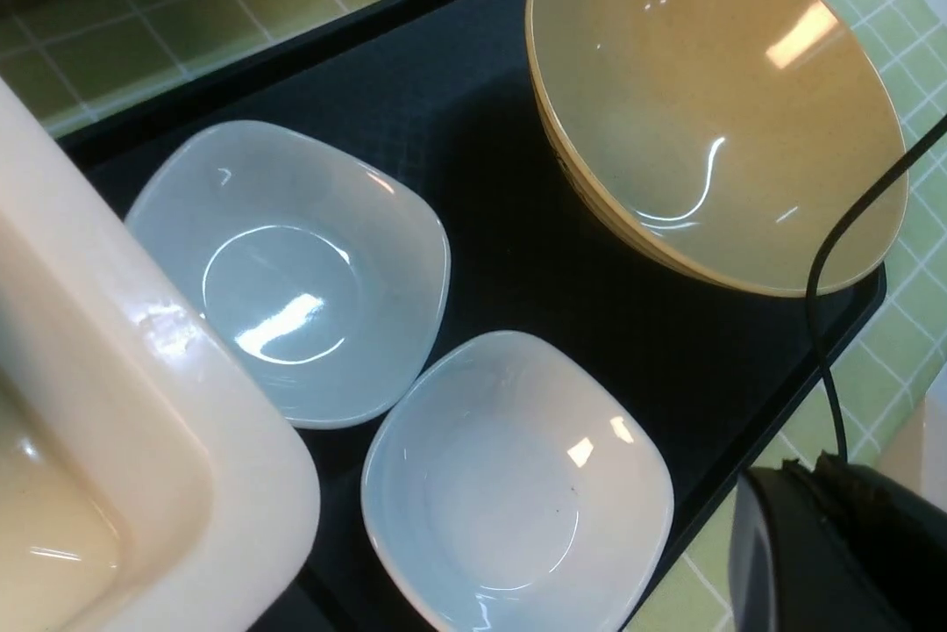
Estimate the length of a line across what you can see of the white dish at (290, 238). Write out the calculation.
True span ≈ 13.4 cm
Edge pixels: (205, 129), (413, 379)
Span in pixels = √((413 - 205)² + (379 - 129)²) = 325 px
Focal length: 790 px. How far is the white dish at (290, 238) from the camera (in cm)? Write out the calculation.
Depth = focal length · true span / span in pixels = 790 · 13.4 / 325 = 32.6 cm
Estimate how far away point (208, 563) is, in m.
0.170
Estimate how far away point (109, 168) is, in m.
0.337
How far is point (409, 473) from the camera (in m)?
0.323
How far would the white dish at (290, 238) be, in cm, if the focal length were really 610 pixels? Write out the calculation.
Depth = focal length · true span / span in pixels = 610 · 13.4 / 325 = 25.2 cm
